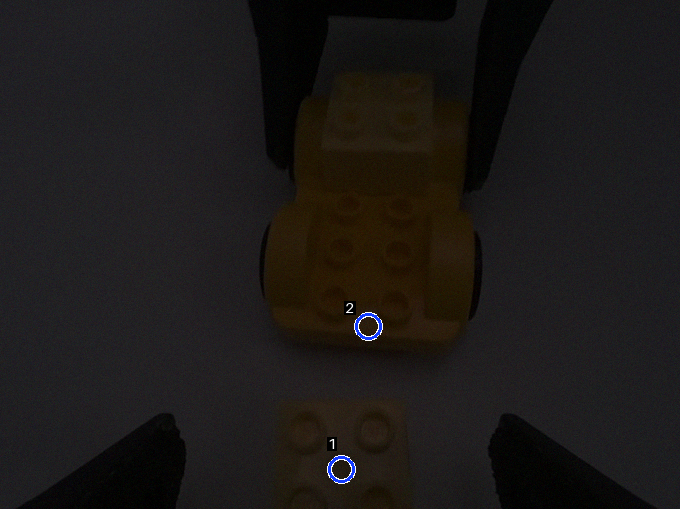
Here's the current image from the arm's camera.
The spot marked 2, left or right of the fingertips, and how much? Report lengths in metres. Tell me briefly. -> Best guess: 0.009 m to the right.
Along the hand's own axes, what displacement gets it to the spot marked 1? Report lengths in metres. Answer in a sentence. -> The fingertips need to go 0.002 m to the right, 0.012 m down and 0.003 m forward.
